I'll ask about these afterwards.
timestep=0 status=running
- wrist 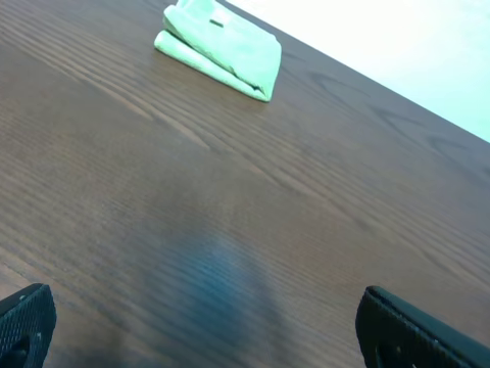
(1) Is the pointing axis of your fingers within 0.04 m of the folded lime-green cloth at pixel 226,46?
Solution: No.
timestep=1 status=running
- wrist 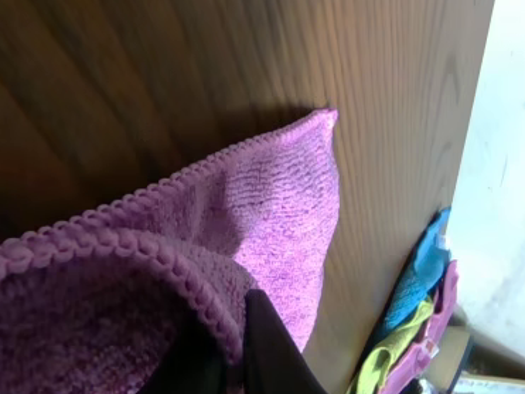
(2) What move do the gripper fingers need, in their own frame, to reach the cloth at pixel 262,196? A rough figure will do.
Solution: Right by 0.01 m / up by 0.00 m / forward by 0.04 m.
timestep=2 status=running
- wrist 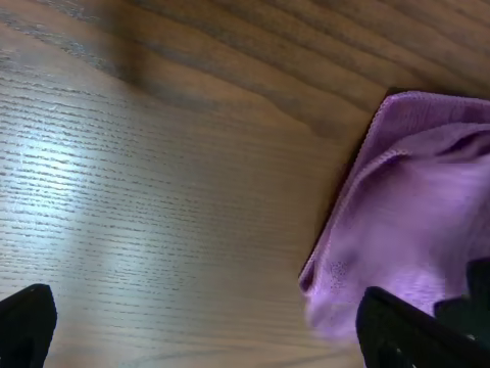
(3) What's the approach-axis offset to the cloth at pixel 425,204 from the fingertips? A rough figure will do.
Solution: 0.12 m.
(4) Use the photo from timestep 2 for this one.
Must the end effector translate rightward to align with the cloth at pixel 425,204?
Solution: Yes.
